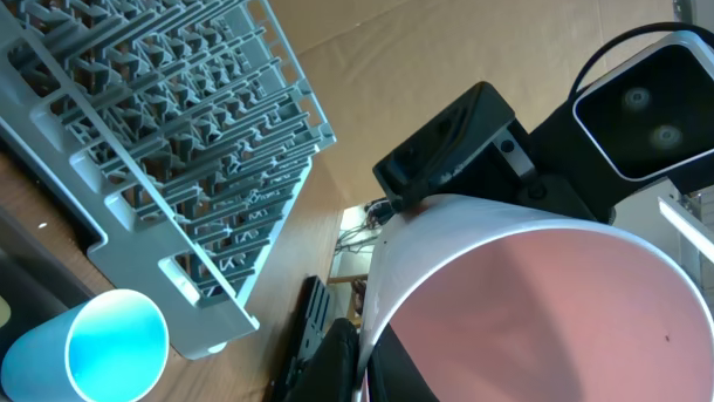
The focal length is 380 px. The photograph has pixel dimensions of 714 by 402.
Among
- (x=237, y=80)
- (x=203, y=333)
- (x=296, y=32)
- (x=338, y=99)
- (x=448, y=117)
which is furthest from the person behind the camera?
(x=338, y=99)

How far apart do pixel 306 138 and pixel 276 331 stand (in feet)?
1.08

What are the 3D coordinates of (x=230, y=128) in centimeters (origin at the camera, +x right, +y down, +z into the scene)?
(-19.2, -10.9, 57.3)

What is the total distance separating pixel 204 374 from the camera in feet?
1.38

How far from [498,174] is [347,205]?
848 mm

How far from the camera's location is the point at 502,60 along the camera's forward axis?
0.79 m

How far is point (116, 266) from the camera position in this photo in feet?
1.12

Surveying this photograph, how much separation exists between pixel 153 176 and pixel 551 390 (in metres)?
0.43

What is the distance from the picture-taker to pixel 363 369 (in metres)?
0.07

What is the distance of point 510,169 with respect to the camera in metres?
0.18

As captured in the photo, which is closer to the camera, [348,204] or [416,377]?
[416,377]

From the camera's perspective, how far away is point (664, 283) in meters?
0.08

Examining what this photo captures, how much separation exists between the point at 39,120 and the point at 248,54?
1.517ft

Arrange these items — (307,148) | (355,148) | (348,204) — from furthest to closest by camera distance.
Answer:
(348,204)
(355,148)
(307,148)

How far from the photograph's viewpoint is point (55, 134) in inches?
11.33

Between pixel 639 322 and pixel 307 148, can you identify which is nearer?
pixel 639 322

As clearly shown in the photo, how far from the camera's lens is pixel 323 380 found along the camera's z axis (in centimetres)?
6.3

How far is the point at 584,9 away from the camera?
72.2 centimetres

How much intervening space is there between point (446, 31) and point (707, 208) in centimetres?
391.1

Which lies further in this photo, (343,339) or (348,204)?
(348,204)

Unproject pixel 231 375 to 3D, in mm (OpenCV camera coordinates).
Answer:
(-153, 212, 459)

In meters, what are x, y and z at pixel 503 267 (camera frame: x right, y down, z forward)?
(0.050, 0.023, 0.128)

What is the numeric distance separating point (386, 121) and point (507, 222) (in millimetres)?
836
